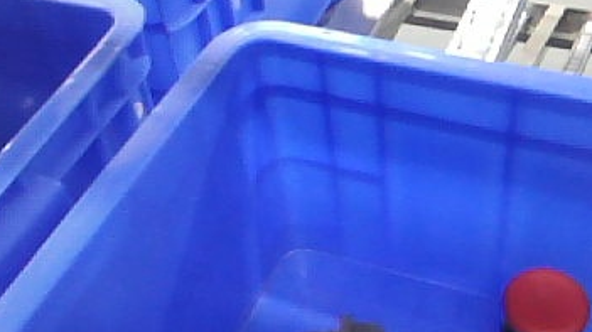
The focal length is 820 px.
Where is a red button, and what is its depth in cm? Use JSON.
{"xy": [545, 302], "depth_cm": 35.9}
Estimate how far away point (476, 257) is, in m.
0.428
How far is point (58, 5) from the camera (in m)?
0.412
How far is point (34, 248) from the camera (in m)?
0.335
